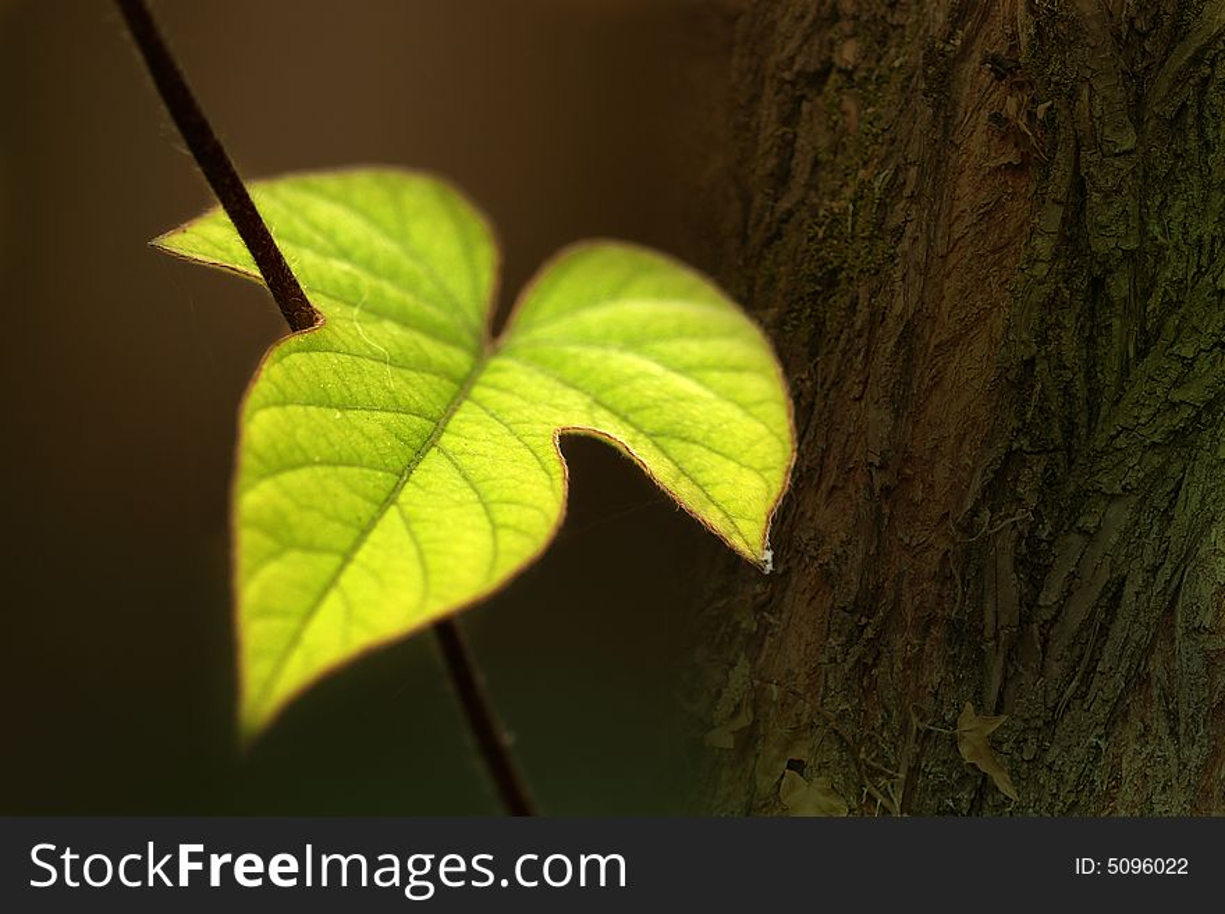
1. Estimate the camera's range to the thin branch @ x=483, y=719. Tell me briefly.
183 mm.
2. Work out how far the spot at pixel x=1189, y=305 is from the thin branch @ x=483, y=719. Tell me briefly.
About 99 mm apart.
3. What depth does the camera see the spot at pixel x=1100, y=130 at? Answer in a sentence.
I'd estimate 168 mm.
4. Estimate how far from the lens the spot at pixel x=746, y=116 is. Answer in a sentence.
The spot at pixel x=746, y=116 sits about 188 mm away.
